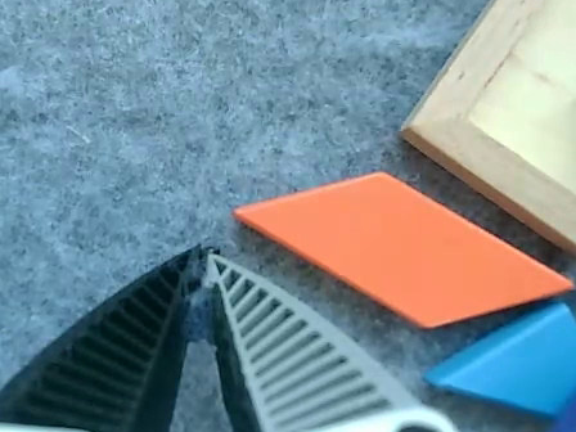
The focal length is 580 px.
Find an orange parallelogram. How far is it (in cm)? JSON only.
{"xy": [369, 229], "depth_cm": 12.4}
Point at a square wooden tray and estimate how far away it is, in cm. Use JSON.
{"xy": [507, 117], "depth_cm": 13.2}
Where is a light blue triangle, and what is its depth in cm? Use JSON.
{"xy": [532, 364], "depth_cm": 12.2}
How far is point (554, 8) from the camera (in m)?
0.136
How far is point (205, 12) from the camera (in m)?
0.136
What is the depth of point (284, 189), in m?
0.133
